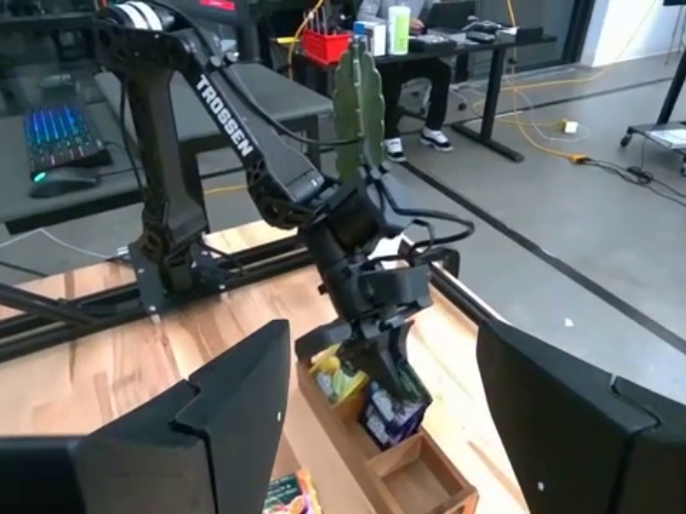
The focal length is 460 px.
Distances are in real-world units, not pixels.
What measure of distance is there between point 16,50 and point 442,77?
9.189ft

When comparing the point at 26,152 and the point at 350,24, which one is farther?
the point at 350,24

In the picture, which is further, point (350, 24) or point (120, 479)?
point (350, 24)

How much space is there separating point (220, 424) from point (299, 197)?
431 millimetres

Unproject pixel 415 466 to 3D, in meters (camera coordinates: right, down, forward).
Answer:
(0.078, 0.226, 0.498)

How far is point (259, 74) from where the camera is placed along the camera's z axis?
1.322 metres

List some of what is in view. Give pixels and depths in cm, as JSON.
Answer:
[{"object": "dark sachet", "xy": [390, 419], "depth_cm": 49.7}, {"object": "tray", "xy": [405, 456], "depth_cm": 48.2}]

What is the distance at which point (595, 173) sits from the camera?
3115mm

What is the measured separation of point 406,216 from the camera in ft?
1.495

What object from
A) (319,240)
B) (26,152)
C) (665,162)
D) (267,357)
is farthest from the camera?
(665,162)

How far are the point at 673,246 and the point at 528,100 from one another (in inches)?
88.79

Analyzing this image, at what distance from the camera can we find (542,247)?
2.403 meters

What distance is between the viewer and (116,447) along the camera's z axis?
39 millimetres

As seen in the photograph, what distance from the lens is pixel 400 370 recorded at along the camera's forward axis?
484 mm

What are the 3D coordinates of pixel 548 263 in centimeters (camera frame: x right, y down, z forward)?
(101.8, 3.2, 228.9)

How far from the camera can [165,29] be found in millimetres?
486

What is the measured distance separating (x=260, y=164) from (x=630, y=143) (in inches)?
151.04

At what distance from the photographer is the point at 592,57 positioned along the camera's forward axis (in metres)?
4.734
